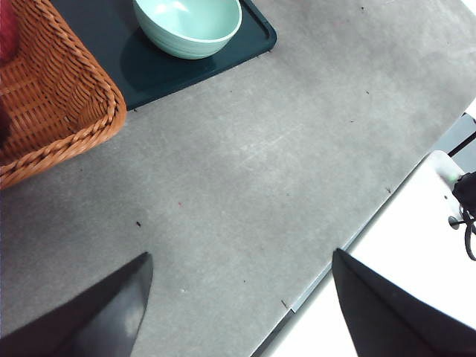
Input: If the camera rolled a full turn around its lens axis, which side of the image would the wicker basket at (65, 107) be on, right or left?
Output: left
Input: Hooking the tray at (144, 72) and towing it rightward across the picture would take it which way, toward the centre or away from the centre?
Output: toward the centre
Input: If the camera pans right, will the wicker basket at (65, 107) drift toward the middle of the frame?
Output: no
